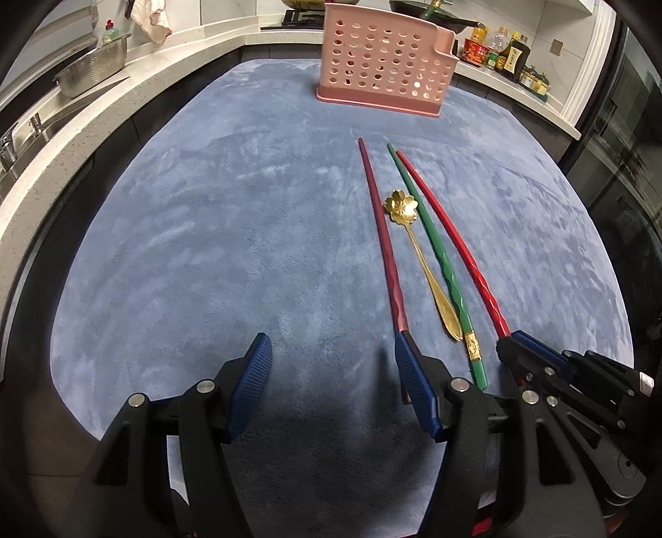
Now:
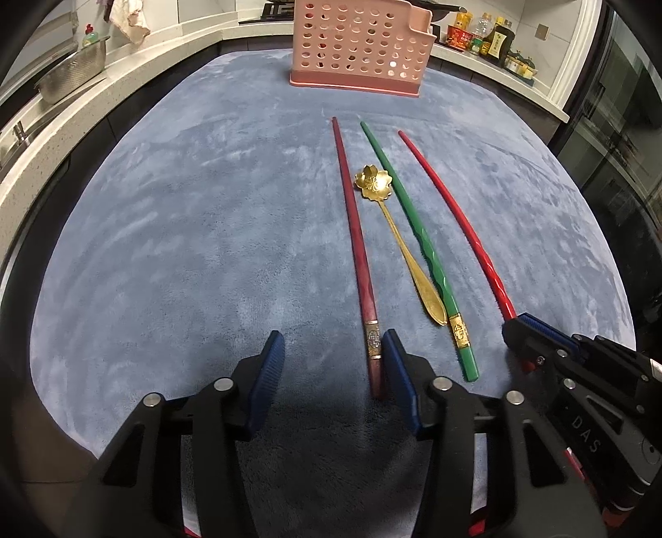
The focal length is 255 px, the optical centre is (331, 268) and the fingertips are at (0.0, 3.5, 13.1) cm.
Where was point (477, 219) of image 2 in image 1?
[491, 245]
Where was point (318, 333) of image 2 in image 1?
[353, 344]
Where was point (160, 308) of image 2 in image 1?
[201, 317]
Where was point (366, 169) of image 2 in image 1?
[395, 194]
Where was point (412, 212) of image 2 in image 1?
[435, 236]
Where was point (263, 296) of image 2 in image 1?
[303, 309]
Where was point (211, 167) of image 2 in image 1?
[248, 181]
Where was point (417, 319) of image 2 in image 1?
[437, 334]
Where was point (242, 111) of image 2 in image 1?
[273, 125]
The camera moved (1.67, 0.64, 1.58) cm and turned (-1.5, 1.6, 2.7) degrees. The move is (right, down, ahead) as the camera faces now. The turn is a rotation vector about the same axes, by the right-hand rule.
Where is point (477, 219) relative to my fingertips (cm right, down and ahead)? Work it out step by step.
In image 1: (491, 245)
Lens distortion: too large to triangulate
Depth ~ 17.8 cm
Right of the camera ~ 11.7 cm
Down from the camera ~ -3.9 cm
From the fingertips = (right, down, depth) - fingertips = (11.7, -3.9, 17.8) - (0.0, 3.5, 13.1) = (11.7, -7.4, 4.7) cm
Between the fingers? no
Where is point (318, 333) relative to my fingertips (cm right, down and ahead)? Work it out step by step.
In image 1: (353, 344)
Lens distortion: small
Corrected for the turn = (353, 344) rotated by (1.5, -1.6, -2.7) degrees = (349, 336)
Disparity in x = 349 - 318 = 31 px
Pixels from centre = 349 - 331 = 18 px
Depth = (focal length * move right - pixels from centre * move ahead) / disparity = (255 * 1.67 - 18 * 1.58) / 31 = (425.85 - 28.44) / 31 = 397.41 / 31 = 12.8 cm
Right of the camera = (x - centre x) * depth / focal length = (318 - 331) * 12.8 / 255 = -0.7 cm
Down from the camera = (y - centre y) * depth / focal length = (333 - 268) * 12.8 / 255 = 3.3 cm
From the fingertips = (right, down, depth) - fingertips = (-0.7, 3.3, 12.8) - (0.0, 3.5, 13.1) = (-0.7, -0.2, -0.3) cm
Between the fingers? yes
